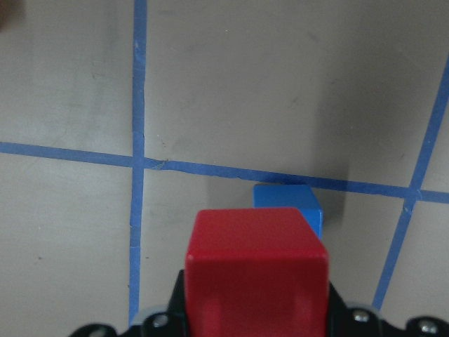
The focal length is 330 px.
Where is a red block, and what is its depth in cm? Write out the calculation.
Position in the image: (256, 280)
Endpoints: (185, 272), (327, 272)
Apparent span = 327 − 185 = 142 px
Real span ≈ 5.1 cm
Distance from the camera = focal length × real span / apparent span = 330 × 5.1 / 142 = 11.9 cm
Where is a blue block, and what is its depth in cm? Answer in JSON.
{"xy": [267, 196], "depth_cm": 25.8}
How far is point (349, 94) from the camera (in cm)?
25.5
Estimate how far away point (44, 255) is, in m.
0.314
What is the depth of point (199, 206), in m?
0.291
